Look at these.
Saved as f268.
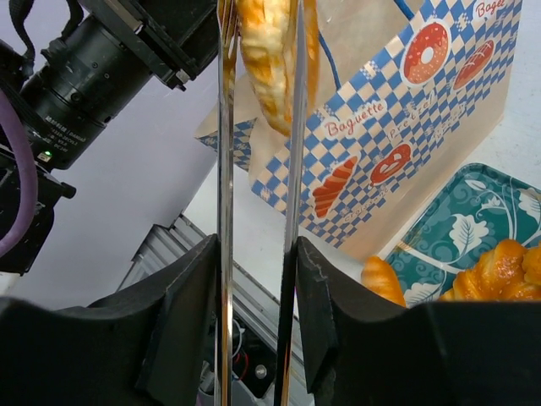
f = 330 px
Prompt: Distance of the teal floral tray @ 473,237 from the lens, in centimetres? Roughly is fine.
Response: 42

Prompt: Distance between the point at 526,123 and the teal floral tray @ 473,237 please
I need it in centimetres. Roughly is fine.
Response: 17

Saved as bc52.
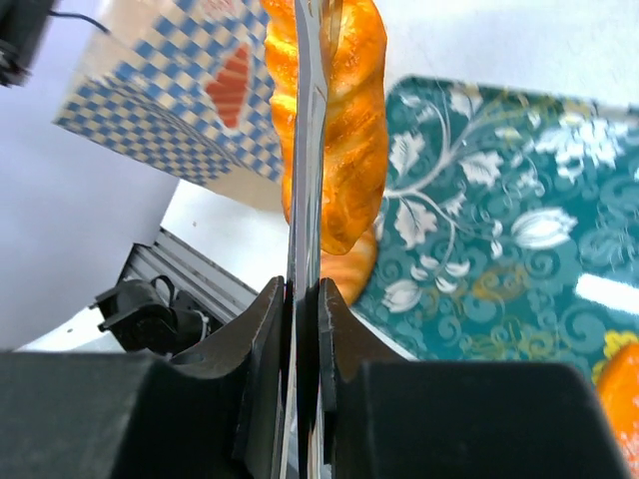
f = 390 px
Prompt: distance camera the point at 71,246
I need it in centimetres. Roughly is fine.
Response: 70

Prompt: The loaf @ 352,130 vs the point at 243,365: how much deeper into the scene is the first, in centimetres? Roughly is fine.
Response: 12

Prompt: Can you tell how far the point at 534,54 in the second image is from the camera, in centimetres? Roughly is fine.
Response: 38

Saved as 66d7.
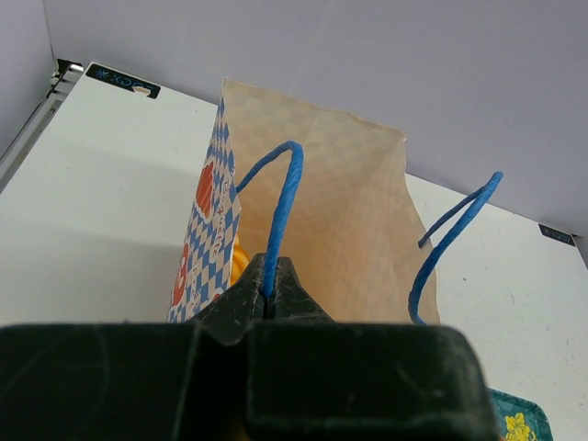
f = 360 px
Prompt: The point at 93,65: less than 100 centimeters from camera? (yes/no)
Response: Yes.

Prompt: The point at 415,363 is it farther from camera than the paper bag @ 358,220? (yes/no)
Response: No.

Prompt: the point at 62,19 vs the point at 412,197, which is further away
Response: point at 412,197

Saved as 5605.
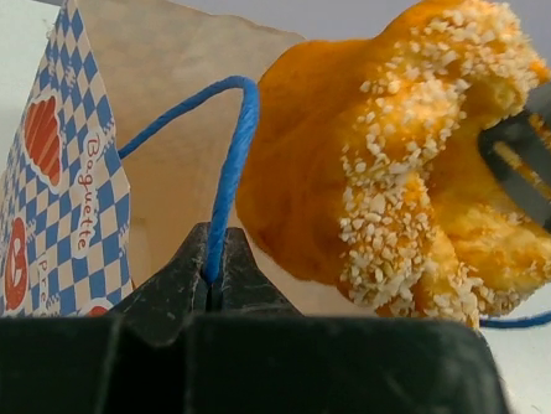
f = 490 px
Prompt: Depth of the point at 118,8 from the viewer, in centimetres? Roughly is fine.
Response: 24

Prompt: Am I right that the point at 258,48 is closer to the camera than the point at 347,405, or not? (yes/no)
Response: No.

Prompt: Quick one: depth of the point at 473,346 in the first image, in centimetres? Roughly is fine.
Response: 3

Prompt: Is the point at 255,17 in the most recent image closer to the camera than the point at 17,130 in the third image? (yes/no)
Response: No.

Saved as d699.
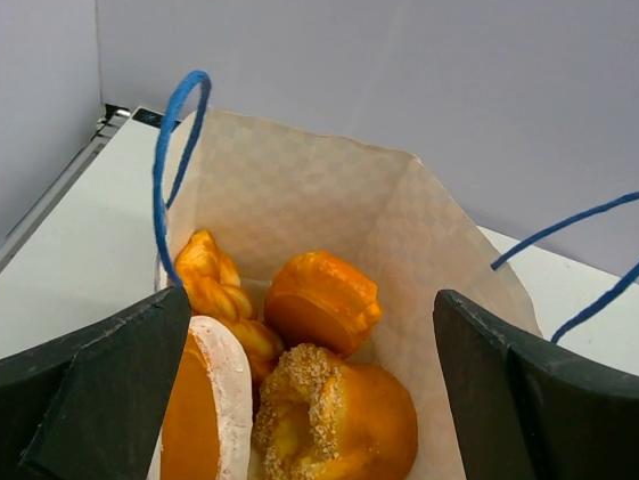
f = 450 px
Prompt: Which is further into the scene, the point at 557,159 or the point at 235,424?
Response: point at 557,159

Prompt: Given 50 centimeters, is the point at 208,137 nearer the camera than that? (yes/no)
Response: Yes.

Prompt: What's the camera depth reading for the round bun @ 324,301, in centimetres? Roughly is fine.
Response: 33

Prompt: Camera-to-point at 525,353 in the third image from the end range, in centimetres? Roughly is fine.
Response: 61

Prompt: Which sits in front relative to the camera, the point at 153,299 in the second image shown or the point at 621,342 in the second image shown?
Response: point at 621,342 in the second image shown

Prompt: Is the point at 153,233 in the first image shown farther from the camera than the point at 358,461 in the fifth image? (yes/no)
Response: Yes.

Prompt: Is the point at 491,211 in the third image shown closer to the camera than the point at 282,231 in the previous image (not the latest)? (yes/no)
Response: No.

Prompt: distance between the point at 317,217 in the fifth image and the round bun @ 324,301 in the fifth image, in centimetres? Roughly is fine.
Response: 9

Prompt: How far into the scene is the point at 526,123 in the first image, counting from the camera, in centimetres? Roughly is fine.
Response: 43

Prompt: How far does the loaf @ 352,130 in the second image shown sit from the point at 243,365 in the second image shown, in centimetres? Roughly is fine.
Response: 14

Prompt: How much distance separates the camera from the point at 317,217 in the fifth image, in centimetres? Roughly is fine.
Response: 38

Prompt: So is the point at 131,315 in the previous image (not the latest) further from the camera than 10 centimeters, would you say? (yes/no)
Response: No.

